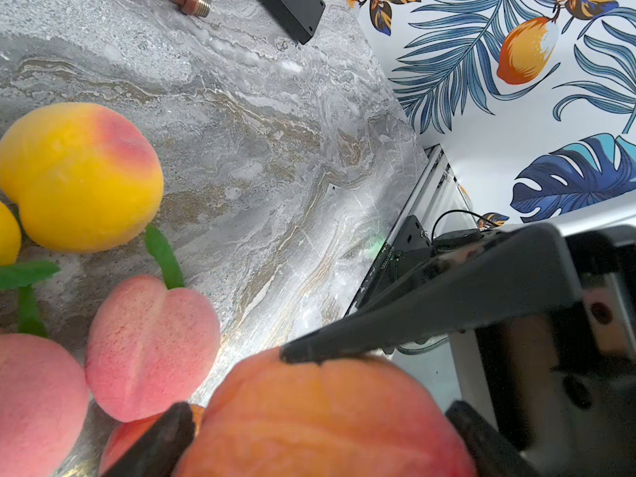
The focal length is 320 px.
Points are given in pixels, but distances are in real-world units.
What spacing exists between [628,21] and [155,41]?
22.19 inches

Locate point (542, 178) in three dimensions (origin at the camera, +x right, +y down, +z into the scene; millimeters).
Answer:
(395, -99, 566)

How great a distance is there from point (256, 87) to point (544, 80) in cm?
44.3

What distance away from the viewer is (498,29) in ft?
1.585

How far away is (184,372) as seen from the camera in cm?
17.9

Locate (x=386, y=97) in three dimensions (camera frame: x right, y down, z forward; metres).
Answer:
(0.109, -0.212, 0.520)

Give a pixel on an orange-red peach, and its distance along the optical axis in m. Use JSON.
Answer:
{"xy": [317, 475], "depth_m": 0.070}

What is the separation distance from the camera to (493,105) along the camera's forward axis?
1.779ft

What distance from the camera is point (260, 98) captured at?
34.2 cm

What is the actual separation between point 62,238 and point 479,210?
2.213ft

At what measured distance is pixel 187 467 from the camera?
0.076 m

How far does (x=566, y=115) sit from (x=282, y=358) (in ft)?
1.975

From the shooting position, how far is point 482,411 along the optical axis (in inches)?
5.25

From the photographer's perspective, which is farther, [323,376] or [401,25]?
[401,25]

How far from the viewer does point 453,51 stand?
1.734 feet

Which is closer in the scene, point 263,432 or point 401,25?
point 263,432

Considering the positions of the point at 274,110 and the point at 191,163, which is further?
the point at 274,110

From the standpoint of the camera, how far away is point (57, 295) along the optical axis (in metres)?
0.203
